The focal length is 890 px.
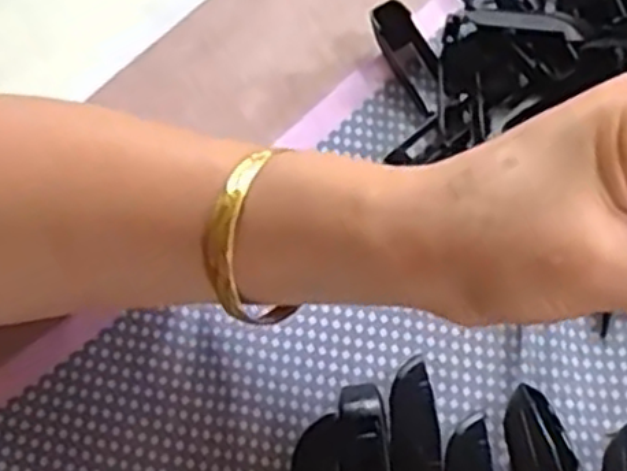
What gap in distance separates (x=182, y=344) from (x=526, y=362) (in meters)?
0.130

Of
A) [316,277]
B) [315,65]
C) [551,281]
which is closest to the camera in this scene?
[551,281]

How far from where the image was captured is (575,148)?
0.720 feet

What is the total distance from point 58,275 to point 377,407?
4.63 inches

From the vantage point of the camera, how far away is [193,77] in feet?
1.261

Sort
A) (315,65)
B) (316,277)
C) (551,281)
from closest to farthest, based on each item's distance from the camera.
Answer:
1. (551,281)
2. (316,277)
3. (315,65)

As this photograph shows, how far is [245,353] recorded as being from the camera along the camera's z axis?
33.6cm

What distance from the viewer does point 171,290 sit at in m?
0.293

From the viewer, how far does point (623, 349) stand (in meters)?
0.327

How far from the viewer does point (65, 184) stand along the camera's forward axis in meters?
0.282

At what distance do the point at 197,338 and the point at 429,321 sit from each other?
89mm

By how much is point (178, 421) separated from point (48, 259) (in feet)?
0.265

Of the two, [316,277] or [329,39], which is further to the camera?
[329,39]

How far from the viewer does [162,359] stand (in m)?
0.337

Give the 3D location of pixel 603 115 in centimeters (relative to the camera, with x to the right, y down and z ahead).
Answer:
(7.2, -3.0, 21.9)

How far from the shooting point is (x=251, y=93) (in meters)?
0.377

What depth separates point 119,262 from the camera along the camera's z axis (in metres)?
0.278

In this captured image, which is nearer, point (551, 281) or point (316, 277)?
point (551, 281)

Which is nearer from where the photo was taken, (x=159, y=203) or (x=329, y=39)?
(x=159, y=203)

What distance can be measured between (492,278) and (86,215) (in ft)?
0.423

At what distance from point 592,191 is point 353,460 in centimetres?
13.8

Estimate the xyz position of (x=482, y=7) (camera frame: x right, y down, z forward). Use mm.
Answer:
(67, -90, 355)

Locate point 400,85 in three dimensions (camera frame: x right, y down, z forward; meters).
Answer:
(0.038, -0.063, 0.383)
